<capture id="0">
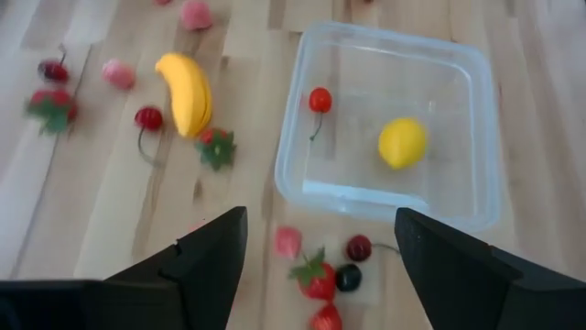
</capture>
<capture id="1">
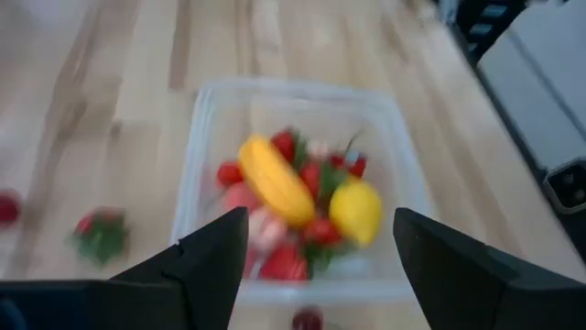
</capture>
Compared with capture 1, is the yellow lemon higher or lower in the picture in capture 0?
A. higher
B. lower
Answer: A.
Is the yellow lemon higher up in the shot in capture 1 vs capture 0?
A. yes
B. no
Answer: B.
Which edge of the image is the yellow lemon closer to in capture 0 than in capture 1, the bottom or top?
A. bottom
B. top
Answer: B.
